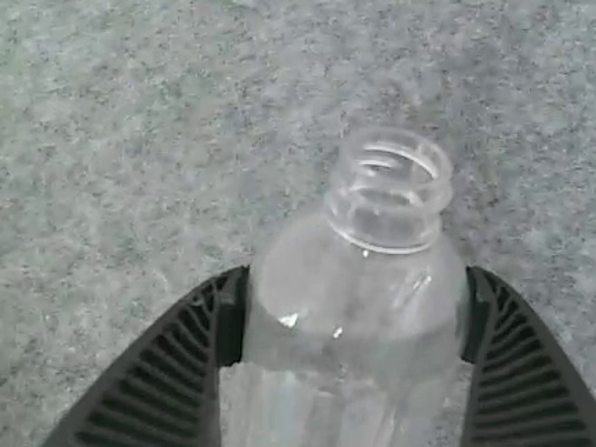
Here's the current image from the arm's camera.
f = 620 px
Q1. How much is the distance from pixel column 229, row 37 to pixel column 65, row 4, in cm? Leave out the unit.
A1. 9.6

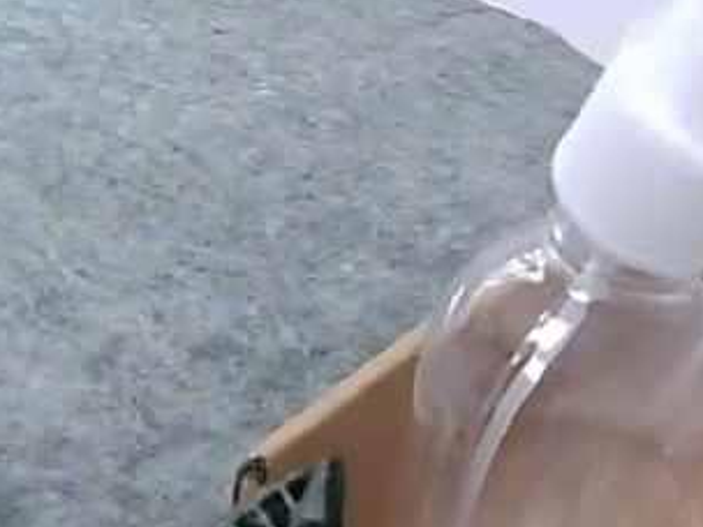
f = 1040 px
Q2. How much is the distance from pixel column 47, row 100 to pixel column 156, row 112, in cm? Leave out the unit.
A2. 3.5

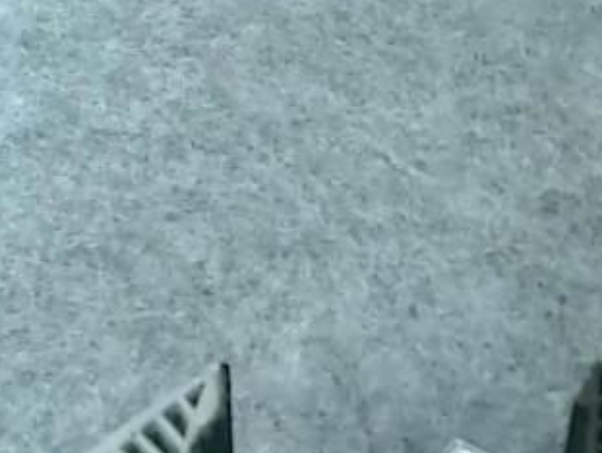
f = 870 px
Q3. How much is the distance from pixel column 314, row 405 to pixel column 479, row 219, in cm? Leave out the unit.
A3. 6.8

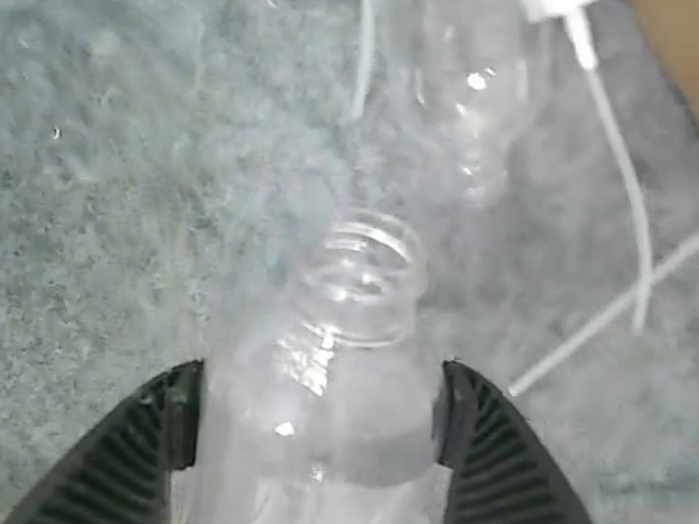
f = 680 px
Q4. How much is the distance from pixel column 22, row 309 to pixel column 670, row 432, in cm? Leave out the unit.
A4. 22.9

